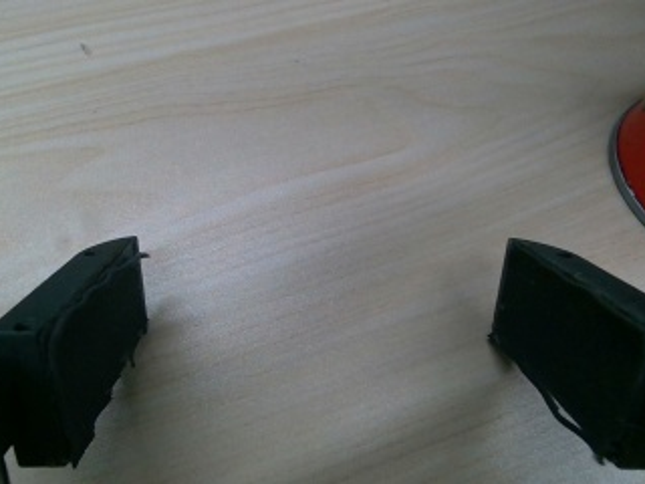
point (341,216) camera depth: 118 mm
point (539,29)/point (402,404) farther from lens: point (539,29)
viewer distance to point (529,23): 162 mm
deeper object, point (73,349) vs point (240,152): point (240,152)
